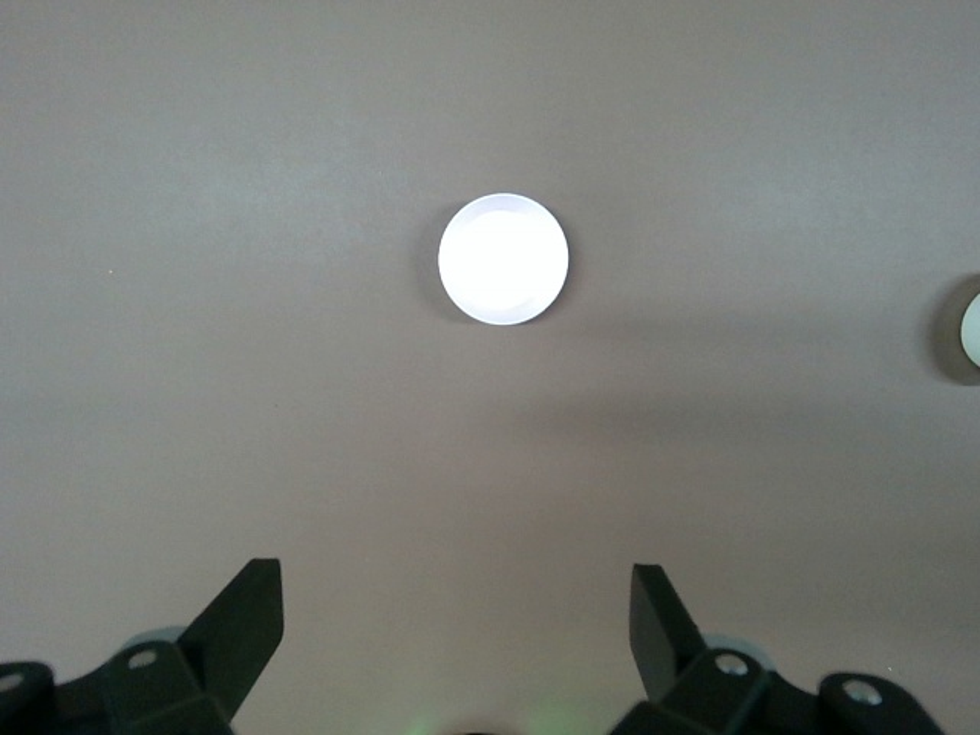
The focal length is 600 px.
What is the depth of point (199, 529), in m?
0.637
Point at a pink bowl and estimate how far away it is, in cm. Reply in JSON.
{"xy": [503, 258], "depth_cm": 58.5}
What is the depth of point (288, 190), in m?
0.574
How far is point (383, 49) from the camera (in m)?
0.551
